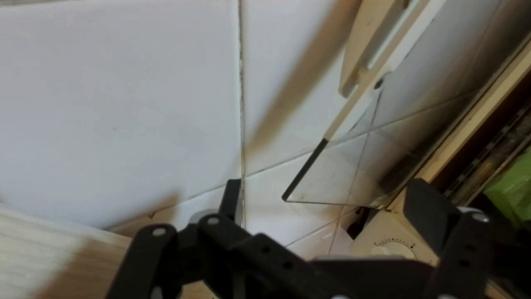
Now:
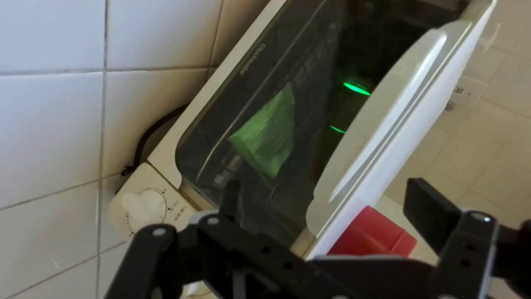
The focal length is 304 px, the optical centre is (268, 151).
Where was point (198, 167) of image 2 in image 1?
hidden
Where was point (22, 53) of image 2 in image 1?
[320, 139]
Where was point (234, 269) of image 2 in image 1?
on the gripper
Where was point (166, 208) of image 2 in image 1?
hidden
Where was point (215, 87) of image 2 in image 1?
[470, 132]
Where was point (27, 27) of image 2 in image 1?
[329, 118]
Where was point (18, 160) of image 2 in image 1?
[295, 218]
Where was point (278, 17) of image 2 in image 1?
out of view
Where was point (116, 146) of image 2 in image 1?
[358, 193]
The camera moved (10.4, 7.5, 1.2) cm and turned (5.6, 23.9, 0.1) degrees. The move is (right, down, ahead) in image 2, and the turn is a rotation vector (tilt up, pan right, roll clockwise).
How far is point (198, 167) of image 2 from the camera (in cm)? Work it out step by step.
Same point in image 1: hidden, so can't triangulate
Depth by eye ≈ 29.1 cm
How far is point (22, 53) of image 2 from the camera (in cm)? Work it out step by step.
Same point in image 1: (320, 139)
Lens distortion: small
With the camera's turn undone = (320, 139) rotated by (-5.6, -23.9, -0.1) degrees = (191, 169)
Shift in x = 191 - 22 = 169 px
Pixels from centre = 191 - 268 = -77 px
Depth = (focal length · move right - pixels from centre · move ahead) / shift = (304 · 10.4 - (-77) · 1.2) / 169 = (3161.6 - (-92.4)) / 169 = 3254 / 169 = 19.3 cm
